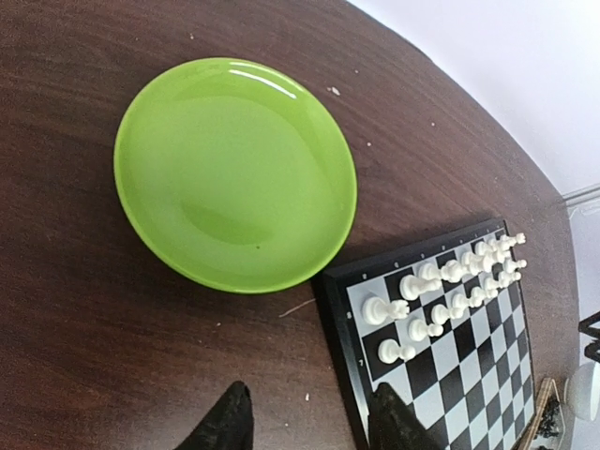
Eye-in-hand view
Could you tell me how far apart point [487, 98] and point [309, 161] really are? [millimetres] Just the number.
423
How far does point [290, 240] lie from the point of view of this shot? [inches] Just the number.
7.3
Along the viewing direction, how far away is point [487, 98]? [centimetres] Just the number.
44.3
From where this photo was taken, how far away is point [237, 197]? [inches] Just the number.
7.0
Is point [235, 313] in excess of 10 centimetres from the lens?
yes
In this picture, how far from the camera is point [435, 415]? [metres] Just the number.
0.206
